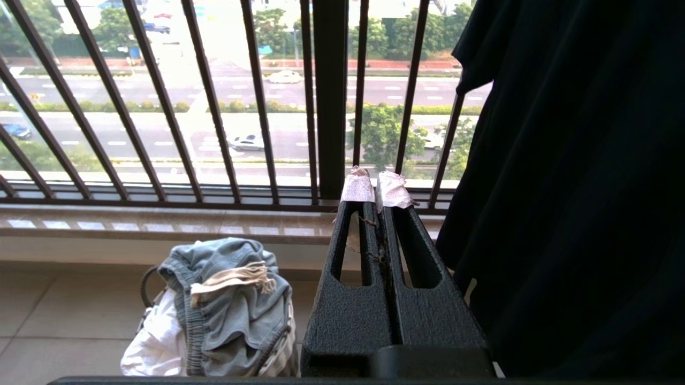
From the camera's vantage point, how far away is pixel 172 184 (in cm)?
132.7

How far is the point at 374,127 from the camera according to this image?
1103 mm

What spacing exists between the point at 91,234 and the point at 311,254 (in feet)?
2.69

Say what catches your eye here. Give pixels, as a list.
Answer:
- small round laundry basket (147, 286)

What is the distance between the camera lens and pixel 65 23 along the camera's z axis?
0.92 m

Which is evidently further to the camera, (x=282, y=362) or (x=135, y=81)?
(x=135, y=81)

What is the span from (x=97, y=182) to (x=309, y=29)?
3.384 feet

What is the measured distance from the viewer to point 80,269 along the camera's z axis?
1300 mm

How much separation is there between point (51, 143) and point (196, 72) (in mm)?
615

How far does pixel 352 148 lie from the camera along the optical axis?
46.04 inches

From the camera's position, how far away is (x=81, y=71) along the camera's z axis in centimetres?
101.2

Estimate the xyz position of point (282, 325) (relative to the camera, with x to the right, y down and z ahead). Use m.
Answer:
(-0.140, 0.289, 0.758)

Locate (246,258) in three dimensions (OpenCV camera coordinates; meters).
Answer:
(-0.232, 0.150, 0.808)

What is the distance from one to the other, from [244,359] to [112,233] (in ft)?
2.95

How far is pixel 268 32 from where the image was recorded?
3.024 feet

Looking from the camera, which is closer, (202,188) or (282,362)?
(282,362)

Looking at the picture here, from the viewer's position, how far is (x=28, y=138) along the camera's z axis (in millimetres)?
1164

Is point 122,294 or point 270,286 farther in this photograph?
point 122,294
